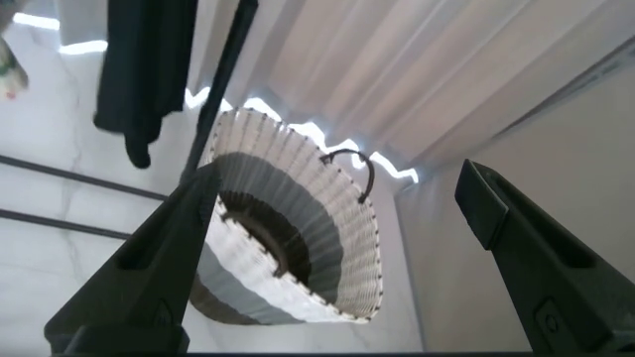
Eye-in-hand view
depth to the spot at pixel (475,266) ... 44.8 inches
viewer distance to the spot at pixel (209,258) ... 26.5 inches
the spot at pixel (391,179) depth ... 60.0 inches
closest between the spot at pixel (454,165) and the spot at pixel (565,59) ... the spot at pixel (565,59)
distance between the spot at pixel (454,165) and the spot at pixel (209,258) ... 44.0 inches
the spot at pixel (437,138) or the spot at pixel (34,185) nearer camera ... the spot at pixel (34,185)
